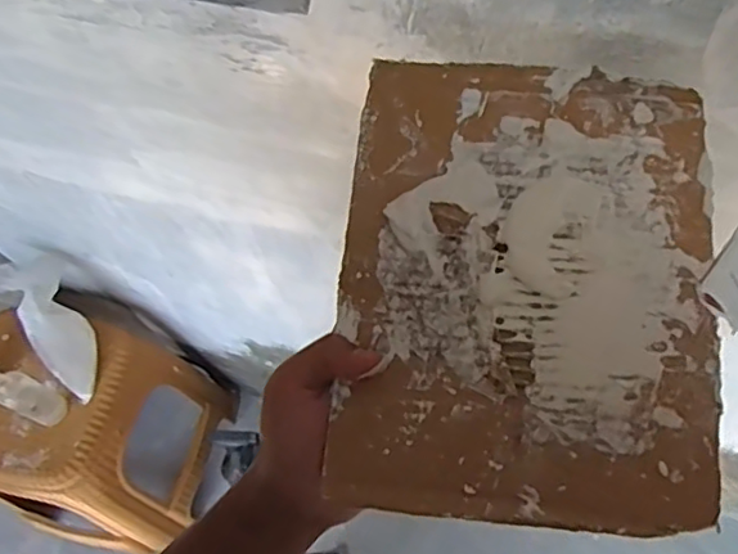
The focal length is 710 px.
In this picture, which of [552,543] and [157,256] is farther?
[552,543]

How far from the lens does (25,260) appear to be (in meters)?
1.151

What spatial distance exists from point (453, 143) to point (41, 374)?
3.413ft

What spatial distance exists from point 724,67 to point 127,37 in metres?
0.461

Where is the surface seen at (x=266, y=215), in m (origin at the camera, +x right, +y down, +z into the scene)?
(-0.114, -0.070, 0.812)

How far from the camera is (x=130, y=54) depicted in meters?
0.619

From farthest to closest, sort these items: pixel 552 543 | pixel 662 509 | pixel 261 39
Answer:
1. pixel 552 543
2. pixel 261 39
3. pixel 662 509

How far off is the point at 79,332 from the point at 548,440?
0.943 m

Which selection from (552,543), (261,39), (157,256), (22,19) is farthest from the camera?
(552,543)

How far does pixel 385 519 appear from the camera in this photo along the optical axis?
4.646ft

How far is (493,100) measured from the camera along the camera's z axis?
15.52 inches

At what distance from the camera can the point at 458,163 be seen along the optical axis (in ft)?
1.262

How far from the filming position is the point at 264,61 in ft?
1.872

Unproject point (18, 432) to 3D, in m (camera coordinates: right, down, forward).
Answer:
(-0.531, 0.235, 1.142)

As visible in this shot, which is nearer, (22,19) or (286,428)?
(286,428)

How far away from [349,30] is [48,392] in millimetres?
854

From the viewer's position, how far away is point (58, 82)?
0.701 m

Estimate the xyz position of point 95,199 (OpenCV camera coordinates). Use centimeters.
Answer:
(-33.3, -9.5, 89.9)

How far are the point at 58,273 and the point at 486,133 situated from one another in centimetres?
92.9

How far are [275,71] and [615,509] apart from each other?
0.416 m

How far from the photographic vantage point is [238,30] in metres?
0.544

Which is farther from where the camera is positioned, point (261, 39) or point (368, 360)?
point (261, 39)

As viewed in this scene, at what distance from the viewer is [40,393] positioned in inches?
44.18
